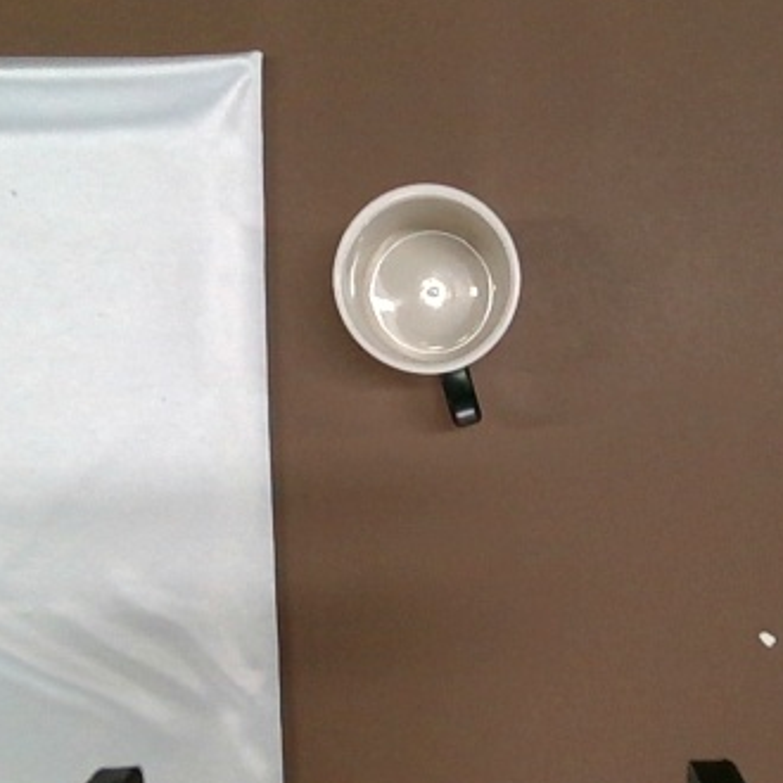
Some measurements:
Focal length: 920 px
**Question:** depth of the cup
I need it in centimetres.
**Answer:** It's 56.4 centimetres away.

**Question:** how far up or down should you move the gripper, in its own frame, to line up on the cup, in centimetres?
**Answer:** 11.7 centimetres up in the wrist view.

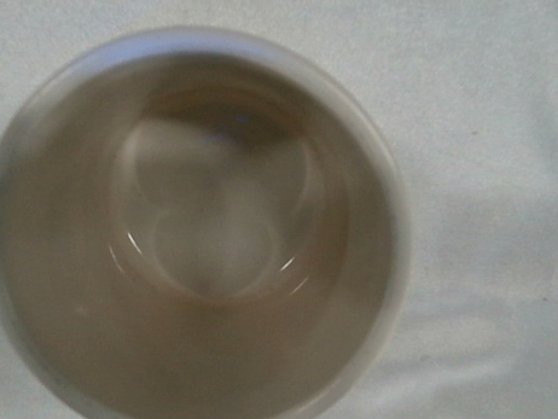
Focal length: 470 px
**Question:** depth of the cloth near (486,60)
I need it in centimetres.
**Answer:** It's 18.1 centimetres away.

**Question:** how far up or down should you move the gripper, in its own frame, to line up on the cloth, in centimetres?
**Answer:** 12.7 centimetres up in the wrist view.

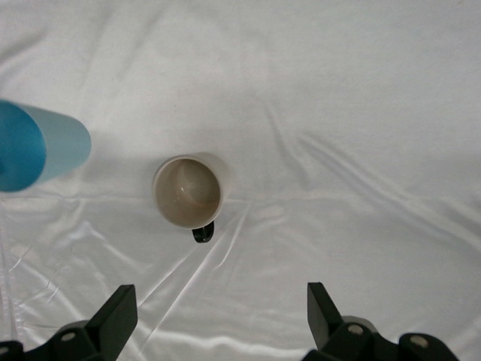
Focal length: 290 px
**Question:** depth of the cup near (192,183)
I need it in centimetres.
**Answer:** It's 39.6 centimetres away.

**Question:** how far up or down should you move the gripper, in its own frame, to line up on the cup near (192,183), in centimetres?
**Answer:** 3.0 centimetres up in the wrist view.

